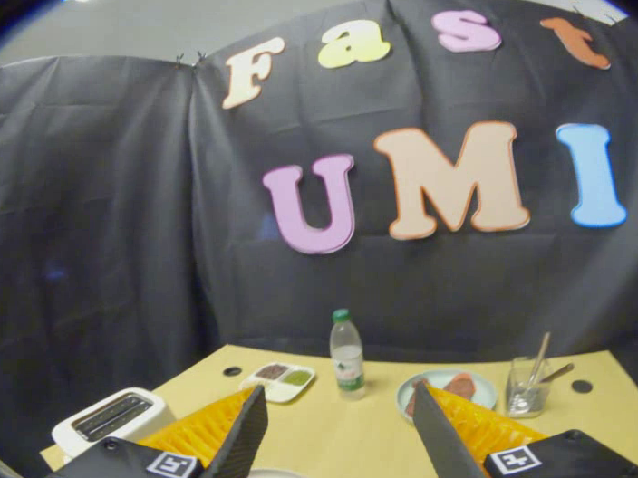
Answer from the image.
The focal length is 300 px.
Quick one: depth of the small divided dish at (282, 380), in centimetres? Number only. 60.2
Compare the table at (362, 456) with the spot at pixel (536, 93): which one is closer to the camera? table at (362, 456)
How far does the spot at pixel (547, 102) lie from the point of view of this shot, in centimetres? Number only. 50.7
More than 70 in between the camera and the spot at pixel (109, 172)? no
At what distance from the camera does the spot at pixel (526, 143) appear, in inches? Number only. 21.8
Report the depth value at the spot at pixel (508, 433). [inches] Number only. 2.7
